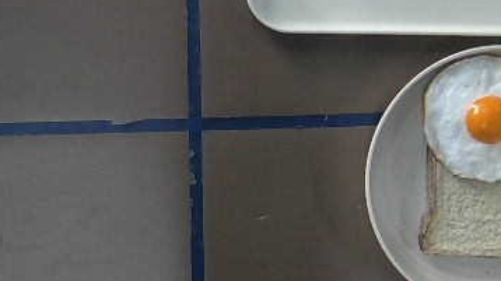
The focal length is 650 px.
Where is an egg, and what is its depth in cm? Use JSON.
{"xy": [484, 104], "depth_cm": 46.6}
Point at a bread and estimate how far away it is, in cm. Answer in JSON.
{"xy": [475, 218], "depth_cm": 48.4}
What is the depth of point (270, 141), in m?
0.499
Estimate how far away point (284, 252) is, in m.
0.502
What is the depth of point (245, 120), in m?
0.498
